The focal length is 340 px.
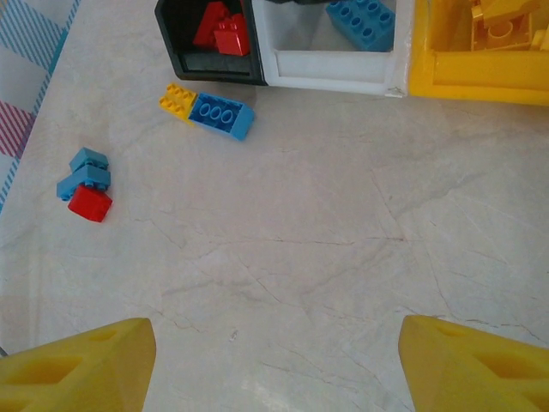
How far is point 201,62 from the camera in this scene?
1.097ft

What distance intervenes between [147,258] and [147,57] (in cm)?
27.2

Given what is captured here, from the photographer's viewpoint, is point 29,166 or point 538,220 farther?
point 29,166

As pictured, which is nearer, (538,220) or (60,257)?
(538,220)

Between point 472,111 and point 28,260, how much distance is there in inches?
22.37

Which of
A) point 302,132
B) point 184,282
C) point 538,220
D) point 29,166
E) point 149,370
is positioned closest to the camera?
point 149,370

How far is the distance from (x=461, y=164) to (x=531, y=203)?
4.7 cm

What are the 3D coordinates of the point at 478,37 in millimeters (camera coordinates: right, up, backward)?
(137, 112, -219)

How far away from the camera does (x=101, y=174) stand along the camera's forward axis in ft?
1.368

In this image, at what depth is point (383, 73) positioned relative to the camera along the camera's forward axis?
0.761 feet

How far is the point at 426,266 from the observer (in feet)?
0.739

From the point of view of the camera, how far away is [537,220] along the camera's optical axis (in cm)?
20.1

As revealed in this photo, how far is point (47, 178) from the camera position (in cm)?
50.9

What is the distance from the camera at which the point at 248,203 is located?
0.310 metres

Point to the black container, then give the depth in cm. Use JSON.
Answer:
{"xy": [215, 70], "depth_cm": 32.7}

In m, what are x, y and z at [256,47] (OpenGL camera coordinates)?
(-0.011, 0.132, -0.277)

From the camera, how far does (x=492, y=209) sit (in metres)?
0.214

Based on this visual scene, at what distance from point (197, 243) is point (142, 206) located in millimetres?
98
